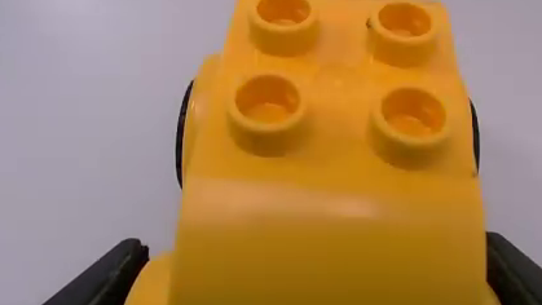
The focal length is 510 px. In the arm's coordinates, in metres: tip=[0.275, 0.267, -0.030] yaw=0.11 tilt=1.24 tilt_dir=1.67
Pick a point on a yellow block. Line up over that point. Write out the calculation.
Yellow block: pixel (327, 262)
Where the gripper would land: (311, 266)
Error right in the image ≈ 0.001 m
Error up in the image ≈ -0.016 m
Image right, in the arm's axes = (cos(yaw), sin(yaw)) = (cos(0.11), sin(0.11)) = (0.994, 0.110)
Image up, in the arm's axes = (-sin(yaw), cos(yaw)) = (-0.110, 0.994)
Move = error right * image right + error up * image up = 0.001 * (0.994, 0.110) + (-0.016) * (-0.110, 0.994) = (0.003, -0.016) m
Goal = tip + move = (0.275, 0.267) + (0.003, -0.016) = (0.278, 0.251) m
Length of the move = sqrt(0.003^2 + (-0.016)^2) = 0.016 m
Already lined up (within 0.02 m)? 0.016 < 0.02, so yes
